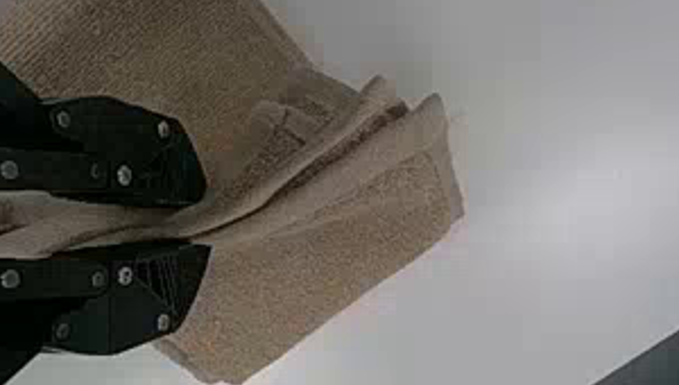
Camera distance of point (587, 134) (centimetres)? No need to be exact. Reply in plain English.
Point (587, 134) sits about 34 centimetres away.
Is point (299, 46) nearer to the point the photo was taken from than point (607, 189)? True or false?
true
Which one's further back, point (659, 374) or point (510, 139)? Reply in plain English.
I'd go with point (659, 374).
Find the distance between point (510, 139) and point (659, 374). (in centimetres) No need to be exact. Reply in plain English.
Looks like 180 centimetres.
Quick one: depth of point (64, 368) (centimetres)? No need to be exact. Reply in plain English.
Point (64, 368) sits about 30 centimetres away.
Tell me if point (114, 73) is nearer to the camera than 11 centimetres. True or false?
false
